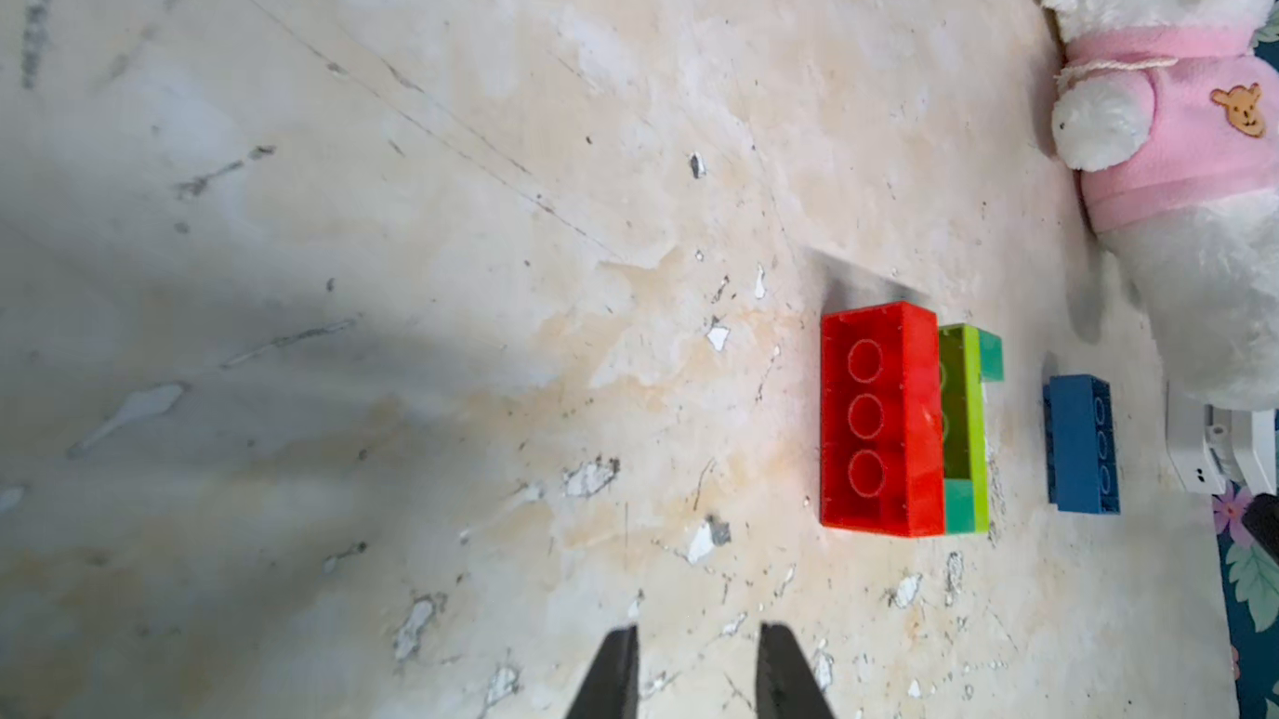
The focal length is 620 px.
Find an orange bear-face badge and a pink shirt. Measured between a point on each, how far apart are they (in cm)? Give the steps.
Orange bear-face badge: pixel (1236, 100), depth: about 36.3 cm
Pink shirt: pixel (1212, 154), depth: about 35.9 cm
Difference across the image: about 3.5 cm
Depth difference = 36.3 - 35.9 = 0.4 cm
Straight-line distance = sqrt(difference across the image^2 + depth difference^2) = sqrt(3.5^2 + 0.4^2) = 3.5 cm
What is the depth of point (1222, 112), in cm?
36.1
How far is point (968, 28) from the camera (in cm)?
32.8
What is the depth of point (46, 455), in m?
0.088
